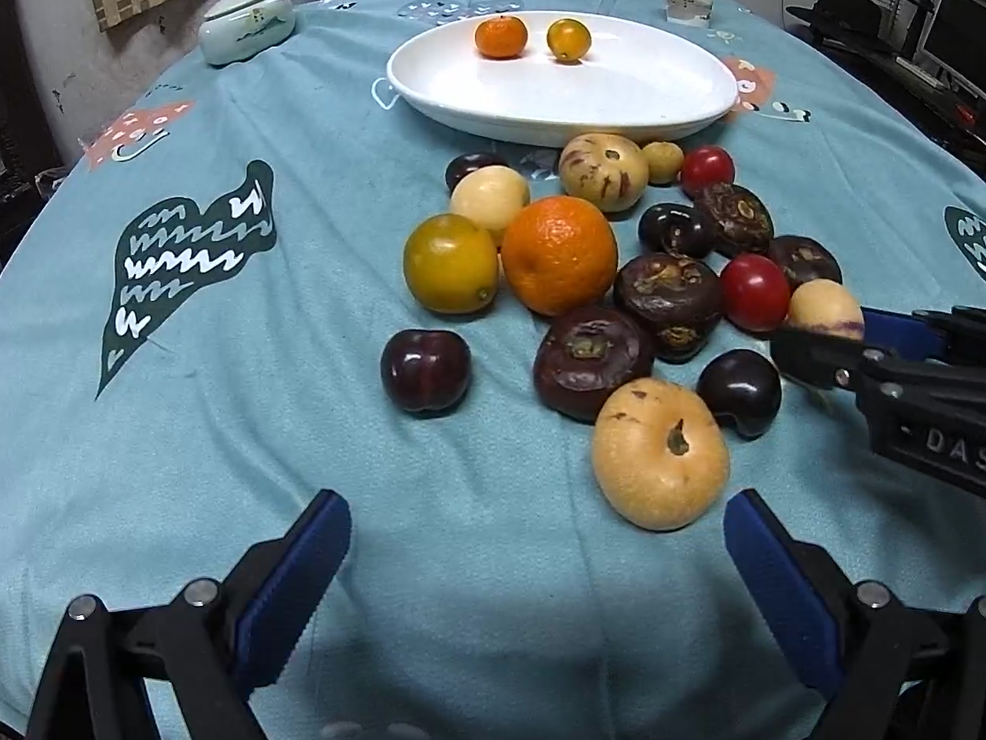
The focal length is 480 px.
What's the grasp width for the yellow-green citrus at pixel column 451, row 261, in inches? Leave out the unit. 1.5
Could you work out the distance between the yellow-green citrus at pixel column 451, row 261 and the teal tablecloth at pixel column 144, row 456, in inches? Leave out the unit. 6.1
Which of the dark plum at pixel column 426, row 371 and the small yellow citrus at pixel column 569, row 40 is the camera farther from? small yellow citrus
i wonder if the dark plum at pixel column 426, row 371 is wider than 2 inches No.
Order the big orange at pixel column 560, row 254 and the stem dimple at pixel column 678, row 440 by distance to the camera: which is closest? stem dimple
